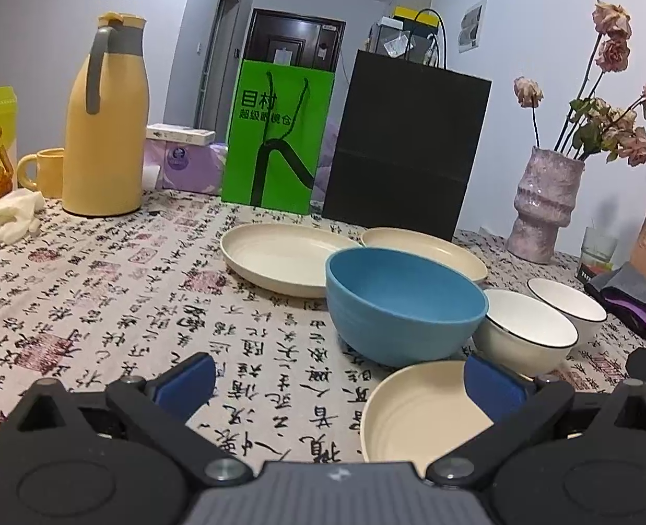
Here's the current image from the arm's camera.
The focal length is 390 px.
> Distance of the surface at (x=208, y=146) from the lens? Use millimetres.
It's about 730 millimetres away.
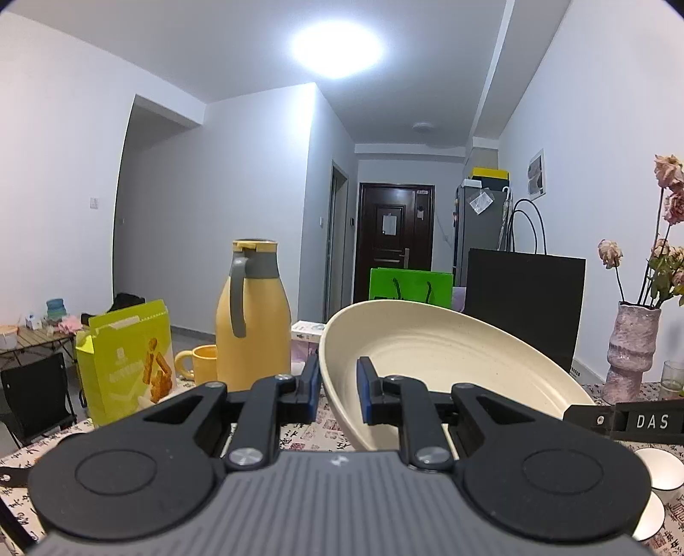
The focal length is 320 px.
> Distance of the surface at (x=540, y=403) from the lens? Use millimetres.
It's about 187 millimetres away.
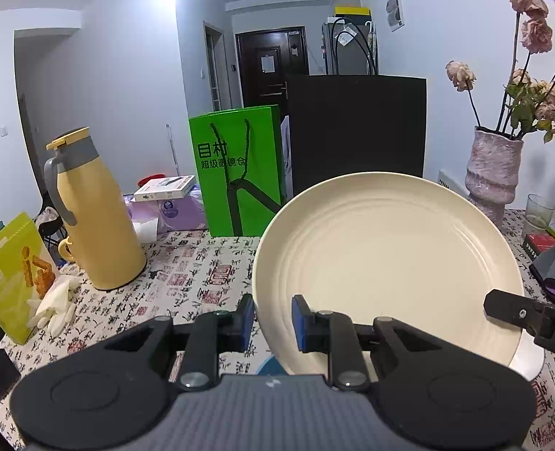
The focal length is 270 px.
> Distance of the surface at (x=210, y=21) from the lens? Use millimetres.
It's about 2987 millimetres away.
